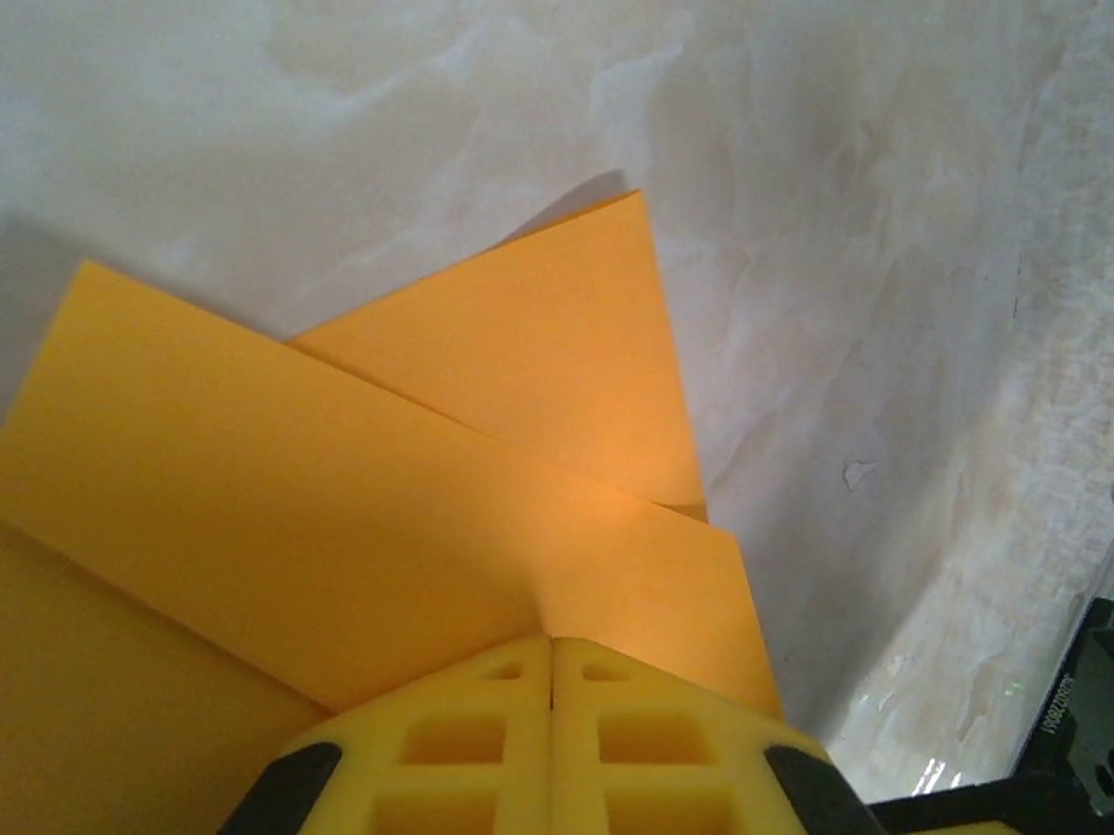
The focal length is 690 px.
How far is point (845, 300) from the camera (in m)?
0.141
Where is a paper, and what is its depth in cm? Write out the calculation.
Pixel: (338, 534)
Edges: (332, 706), (453, 421)
Span in the image = sqrt((453 - 332)^2 + (706 - 421)^2) = 310 px
Physical span ≈ 3.4 cm
Depth = focal length * physical span / span in the image = 690 * 3.4 / 310 = 7.6 cm
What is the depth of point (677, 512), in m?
0.111
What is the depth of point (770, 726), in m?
0.069
